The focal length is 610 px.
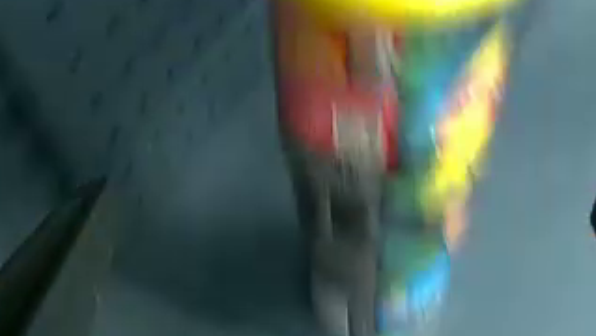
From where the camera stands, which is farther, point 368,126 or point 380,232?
point 380,232

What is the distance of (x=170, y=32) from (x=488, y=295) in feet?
0.711

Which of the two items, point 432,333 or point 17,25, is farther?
point 432,333

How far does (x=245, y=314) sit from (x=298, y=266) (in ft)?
0.128

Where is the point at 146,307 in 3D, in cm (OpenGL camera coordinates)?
(-8.0, -7.4, -32.1)

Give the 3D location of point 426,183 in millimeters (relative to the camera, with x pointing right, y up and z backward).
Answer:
(42, -6, -201)

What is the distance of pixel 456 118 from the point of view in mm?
185

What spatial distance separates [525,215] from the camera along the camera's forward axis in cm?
34.2

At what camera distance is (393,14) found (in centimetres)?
14.8

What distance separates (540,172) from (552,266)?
0.065 metres

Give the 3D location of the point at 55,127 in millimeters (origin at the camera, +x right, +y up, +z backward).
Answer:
(-110, 17, -285)

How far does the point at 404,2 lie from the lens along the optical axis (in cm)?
14.6

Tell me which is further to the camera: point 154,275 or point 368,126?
point 154,275

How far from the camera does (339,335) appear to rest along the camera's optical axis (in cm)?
30.3

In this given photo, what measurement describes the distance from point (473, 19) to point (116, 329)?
0.241m

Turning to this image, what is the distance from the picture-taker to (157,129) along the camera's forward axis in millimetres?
354

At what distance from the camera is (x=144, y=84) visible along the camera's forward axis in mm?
334

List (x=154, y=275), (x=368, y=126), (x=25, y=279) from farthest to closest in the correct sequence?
(x=154, y=275) → (x=368, y=126) → (x=25, y=279)

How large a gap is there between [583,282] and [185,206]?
0.222m

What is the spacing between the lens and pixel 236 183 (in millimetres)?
374

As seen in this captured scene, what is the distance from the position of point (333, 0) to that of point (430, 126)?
5.2cm

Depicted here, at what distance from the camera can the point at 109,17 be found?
0.297 m

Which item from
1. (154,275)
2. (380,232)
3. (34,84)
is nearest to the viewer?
(380,232)
